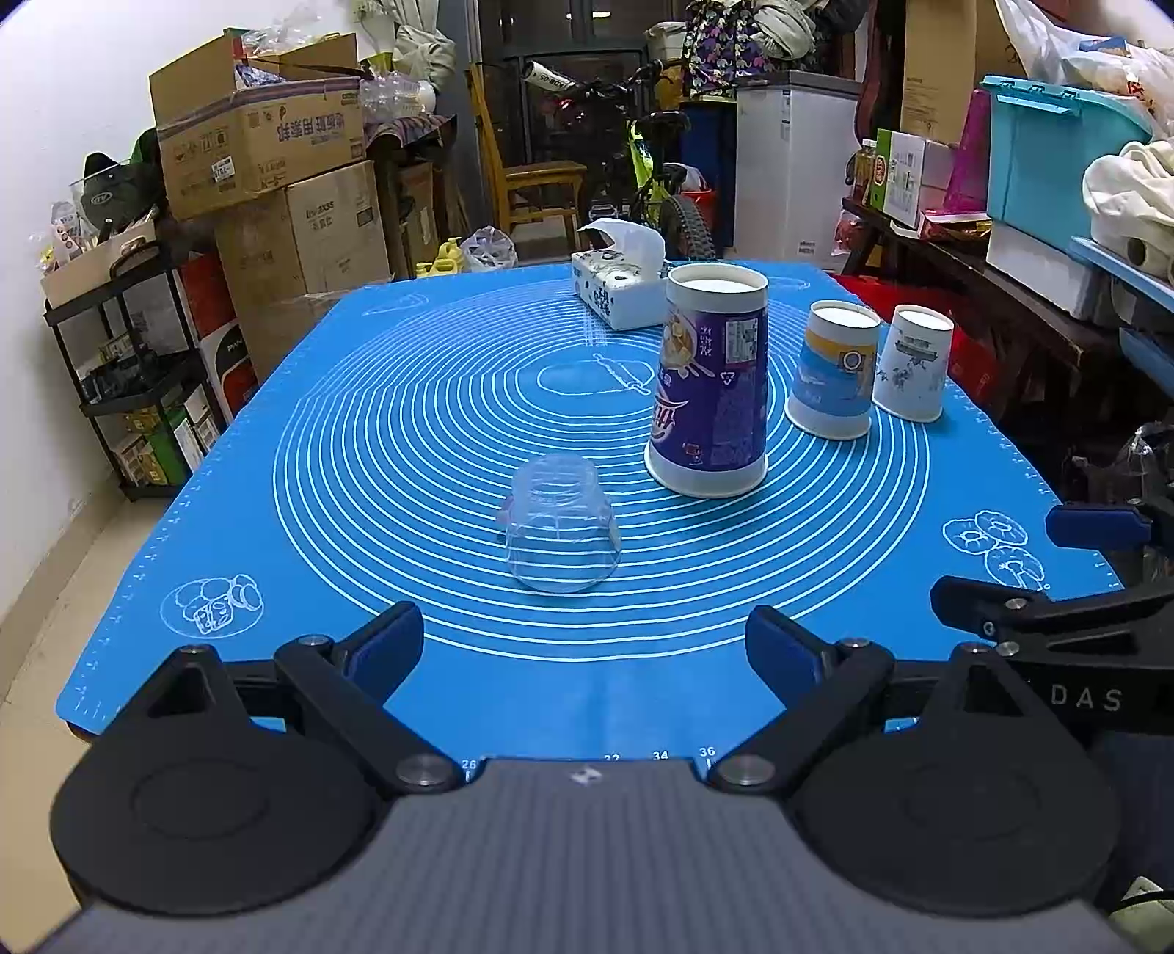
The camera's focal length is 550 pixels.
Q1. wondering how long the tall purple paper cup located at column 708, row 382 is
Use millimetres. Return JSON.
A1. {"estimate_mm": 139}

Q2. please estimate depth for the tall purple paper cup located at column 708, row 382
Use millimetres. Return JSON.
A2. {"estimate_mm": 285}

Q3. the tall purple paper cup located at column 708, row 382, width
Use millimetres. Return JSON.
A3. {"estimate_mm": 63}

